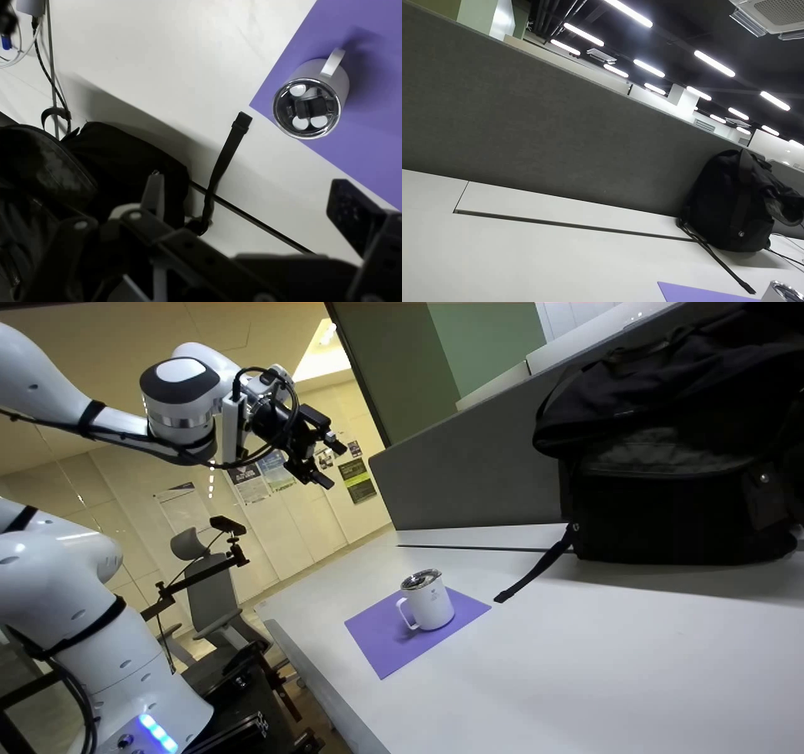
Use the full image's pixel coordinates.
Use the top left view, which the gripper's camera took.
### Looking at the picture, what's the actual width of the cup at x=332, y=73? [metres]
Around 0.076 metres across.

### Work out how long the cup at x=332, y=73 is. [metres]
It comes to about 0.115 metres.

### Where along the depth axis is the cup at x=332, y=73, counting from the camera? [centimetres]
Roughly 37.7 centimetres from the viewpoint.

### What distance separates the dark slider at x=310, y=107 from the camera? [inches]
It's about 15.5 inches away.

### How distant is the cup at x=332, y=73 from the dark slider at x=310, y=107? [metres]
0.047 metres or so.

